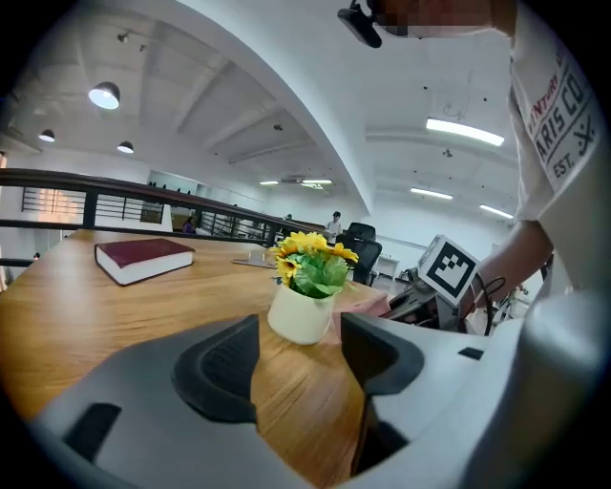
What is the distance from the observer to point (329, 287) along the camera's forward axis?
0.213m

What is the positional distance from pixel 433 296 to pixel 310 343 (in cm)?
18.5

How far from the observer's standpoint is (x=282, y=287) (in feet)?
0.729

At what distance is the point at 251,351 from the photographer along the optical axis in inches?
2.88

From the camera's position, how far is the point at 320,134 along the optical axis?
1.595 m

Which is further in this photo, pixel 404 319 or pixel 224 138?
pixel 224 138

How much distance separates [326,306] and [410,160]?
4466 millimetres

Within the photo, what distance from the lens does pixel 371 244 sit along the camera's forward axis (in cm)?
143.3

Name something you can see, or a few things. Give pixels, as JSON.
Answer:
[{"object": "dark railing", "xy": [38, 177]}, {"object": "dark red book", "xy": [144, 260]}, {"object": "white ceiling", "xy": [239, 96]}]

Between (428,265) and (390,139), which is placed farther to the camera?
(390,139)

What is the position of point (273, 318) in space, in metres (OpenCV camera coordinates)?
(-0.049, 0.118, 0.211)

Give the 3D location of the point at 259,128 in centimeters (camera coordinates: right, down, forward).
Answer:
(-116.8, -300.7, 306.2)

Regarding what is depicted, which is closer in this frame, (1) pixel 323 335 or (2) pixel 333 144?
(1) pixel 323 335

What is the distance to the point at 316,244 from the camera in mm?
247

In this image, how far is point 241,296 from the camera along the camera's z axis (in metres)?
0.287

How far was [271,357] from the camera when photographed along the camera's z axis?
0.506 ft

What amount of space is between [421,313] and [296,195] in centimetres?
642.3

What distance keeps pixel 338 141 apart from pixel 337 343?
98.12 inches
